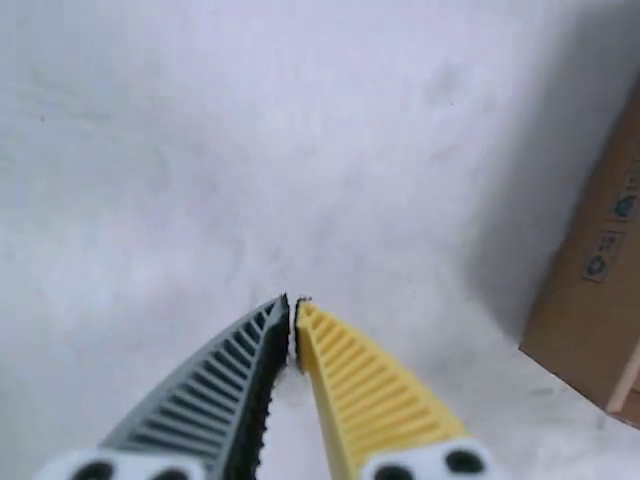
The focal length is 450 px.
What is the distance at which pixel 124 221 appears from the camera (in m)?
0.16

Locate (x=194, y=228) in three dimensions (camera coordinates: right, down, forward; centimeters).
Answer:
(-4.7, -0.5, 16.5)

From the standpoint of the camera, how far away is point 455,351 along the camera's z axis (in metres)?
0.18

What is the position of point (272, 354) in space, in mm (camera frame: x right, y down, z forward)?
(-12, 28, 112)

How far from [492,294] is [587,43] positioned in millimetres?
100

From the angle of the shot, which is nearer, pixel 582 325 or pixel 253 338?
pixel 253 338

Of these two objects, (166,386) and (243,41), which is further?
(243,41)

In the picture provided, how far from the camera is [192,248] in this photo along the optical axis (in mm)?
166

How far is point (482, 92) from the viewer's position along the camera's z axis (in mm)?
166

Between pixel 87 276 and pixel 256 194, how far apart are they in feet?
0.22

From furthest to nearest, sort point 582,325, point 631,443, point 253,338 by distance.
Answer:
point 631,443 → point 582,325 → point 253,338

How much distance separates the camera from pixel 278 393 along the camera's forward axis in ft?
0.57

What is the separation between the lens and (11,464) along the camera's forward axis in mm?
171

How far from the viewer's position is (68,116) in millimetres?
158

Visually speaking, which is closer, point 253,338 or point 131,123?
point 253,338

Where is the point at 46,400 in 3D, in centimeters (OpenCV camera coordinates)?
(-10.3, 5.9, 16.9)

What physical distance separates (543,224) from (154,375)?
0.520 feet

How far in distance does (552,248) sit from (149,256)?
0.499ft

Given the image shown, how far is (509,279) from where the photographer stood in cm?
17.5

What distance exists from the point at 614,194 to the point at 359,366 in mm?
113

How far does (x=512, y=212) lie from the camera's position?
0.17 metres

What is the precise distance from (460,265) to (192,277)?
10.1 cm

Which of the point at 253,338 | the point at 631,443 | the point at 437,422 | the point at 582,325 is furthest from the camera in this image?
the point at 631,443
